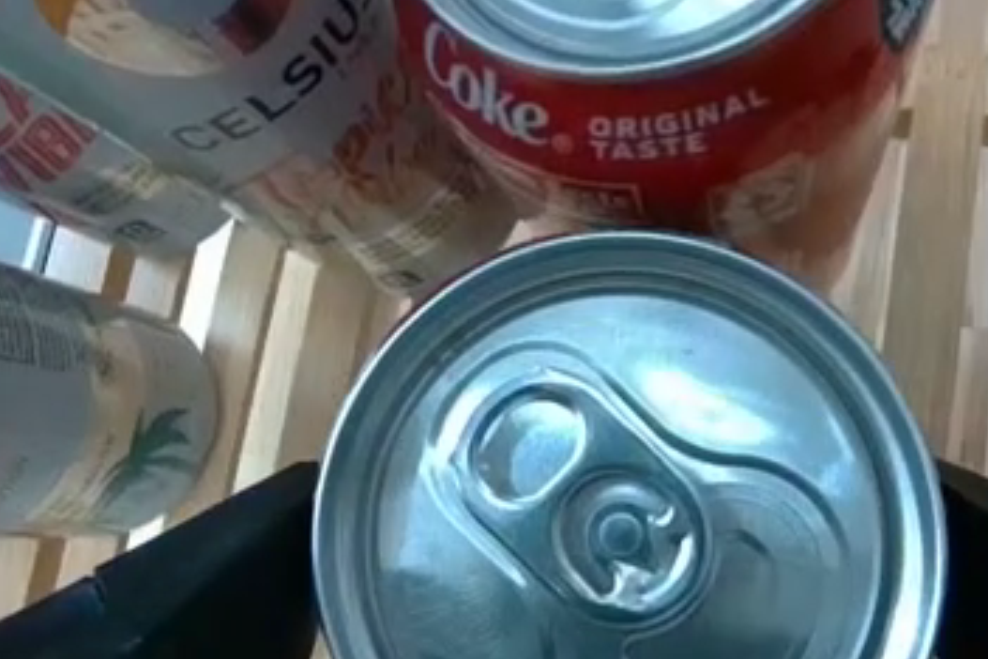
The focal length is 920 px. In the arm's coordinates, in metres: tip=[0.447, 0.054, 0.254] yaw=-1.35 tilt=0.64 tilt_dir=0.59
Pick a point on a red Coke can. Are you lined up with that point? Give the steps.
Red Coke can: pixel (682, 4)
Where the gripper would land if it went straight down: (624, 504)
Gap right in the image ≈ 0.013 m
Gap up in the image ≈ 0.042 m
Image right, in the arm's axes = (cos(yaw), sin(yaw)) = (cos(-1.35), sin(-1.35)) = (0.219, -0.976)
Image up, in the arm's axes = (-sin(yaw), cos(yaw)) = (0.976, 0.219)
Move = gap right × image right + gap up × image up = 0.013 × (0.219, -0.976) + 0.042 × (0.976, 0.219) = (0.044, -0.003) m
Goal = tip + move = (0.447, 0.054) + (0.044, -0.003) = (0.491, 0.051) m
Length of the move = √(0.044² + (-0.003)²) = 0.044 m
Lined up (within 0.02 m)? 0.044 ≥ 0.02, so no
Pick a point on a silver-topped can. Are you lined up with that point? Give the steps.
Silver-topped can: pixel (626, 533)
Where the gripper would land if it went straight down: (624, 504)
Gap right in the image ≈ 0.005 m
Gap up in the image ≈ -0.005 m
Image right, in the arm's axes = (cos(yaw), sin(yaw)) = (cos(-1.35), sin(-1.35)) = (0.219, -0.976)
Image up, in the arm's axes = (-sin(yaw), cos(yaw)) = (0.976, 0.219)
Move = gap right × image right + gap up × image up = 0.005 × (0.219, -0.976) + (-0.005) × (0.976, 0.219) = (-0.004, -0.006) m
Goal = tip + move = (0.447, 0.054) + (-0.004, -0.006) = (0.443, 0.048) m
Length of the move = √((-0.004)² + (-0.006)²) = 0.007 m
Lined up (within 0.02 m)? 0.007 < 0.02, so yes
